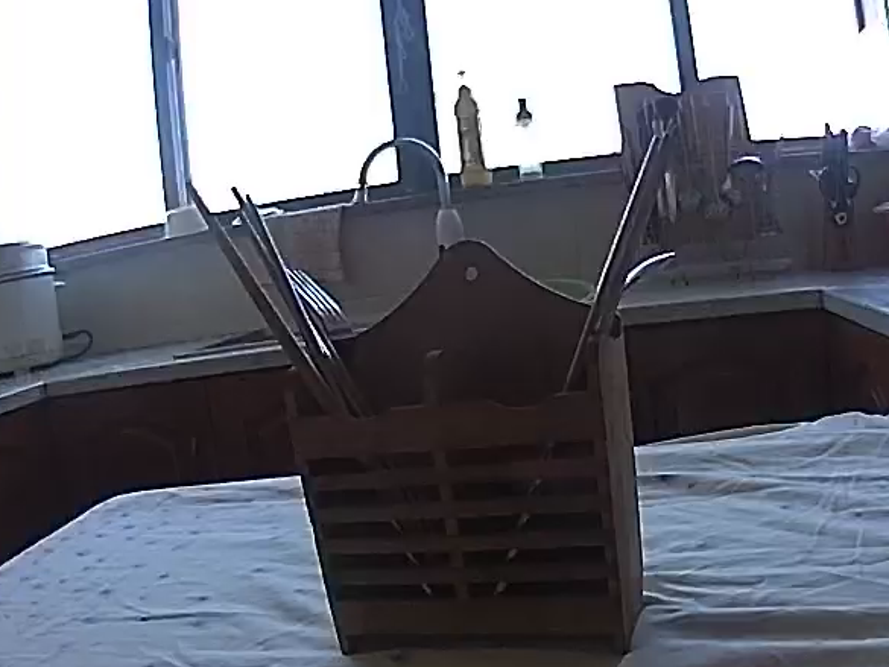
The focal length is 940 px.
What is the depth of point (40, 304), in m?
1.906
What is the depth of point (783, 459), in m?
0.667
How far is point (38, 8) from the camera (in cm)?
216.6
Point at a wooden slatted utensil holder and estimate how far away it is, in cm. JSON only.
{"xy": [473, 514], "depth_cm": 40.7}
